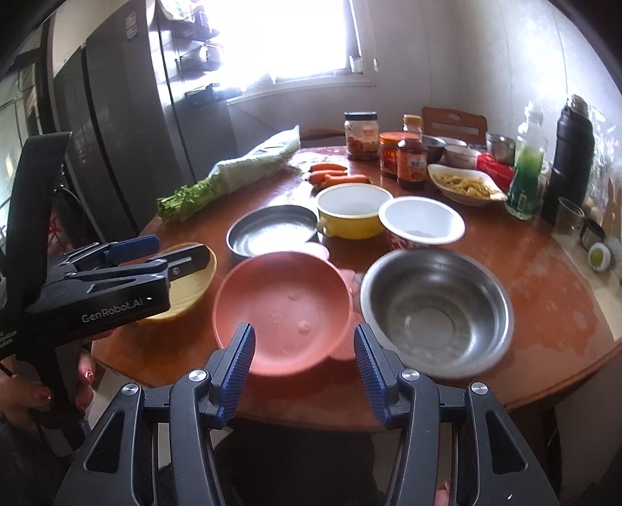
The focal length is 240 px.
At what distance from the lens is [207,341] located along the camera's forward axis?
0.762 ft

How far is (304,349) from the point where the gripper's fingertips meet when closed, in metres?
0.087

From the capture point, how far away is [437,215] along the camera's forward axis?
0.941ft

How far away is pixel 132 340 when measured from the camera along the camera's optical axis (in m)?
0.237

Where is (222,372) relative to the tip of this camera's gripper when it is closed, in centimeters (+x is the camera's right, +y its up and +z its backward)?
(-3.3, -0.3, 4.9)

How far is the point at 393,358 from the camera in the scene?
8.9 cm

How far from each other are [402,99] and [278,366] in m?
1.562

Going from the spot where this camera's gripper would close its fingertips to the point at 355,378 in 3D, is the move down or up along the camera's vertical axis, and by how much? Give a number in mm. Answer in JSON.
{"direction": "down", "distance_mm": 59}

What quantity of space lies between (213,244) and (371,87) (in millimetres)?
1372

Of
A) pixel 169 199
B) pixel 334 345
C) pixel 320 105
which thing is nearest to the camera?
pixel 334 345

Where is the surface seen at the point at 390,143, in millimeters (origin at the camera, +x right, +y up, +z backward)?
(183, 269, -453)

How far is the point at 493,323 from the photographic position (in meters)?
0.169

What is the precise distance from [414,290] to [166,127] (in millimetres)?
1044

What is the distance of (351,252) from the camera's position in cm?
31.4

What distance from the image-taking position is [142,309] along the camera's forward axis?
0.099 meters

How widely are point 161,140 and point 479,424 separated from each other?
114.9 centimetres

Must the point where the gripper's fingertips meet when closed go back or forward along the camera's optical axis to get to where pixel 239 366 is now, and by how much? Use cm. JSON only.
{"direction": "back", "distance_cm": 3.8}

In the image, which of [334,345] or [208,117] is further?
[208,117]

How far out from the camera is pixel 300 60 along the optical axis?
1086 mm

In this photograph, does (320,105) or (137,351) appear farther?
(320,105)

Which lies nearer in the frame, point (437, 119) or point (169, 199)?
point (169, 199)

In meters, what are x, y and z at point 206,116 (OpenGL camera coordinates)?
(-0.530, 0.790, -1.007)

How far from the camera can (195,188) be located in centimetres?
45.1

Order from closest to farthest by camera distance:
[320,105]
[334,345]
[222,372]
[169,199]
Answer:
[222,372] → [334,345] → [169,199] → [320,105]

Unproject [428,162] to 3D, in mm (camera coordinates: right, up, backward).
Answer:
(329, 281, -549)

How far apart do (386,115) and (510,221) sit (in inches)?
48.00

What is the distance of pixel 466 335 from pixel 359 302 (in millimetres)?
121
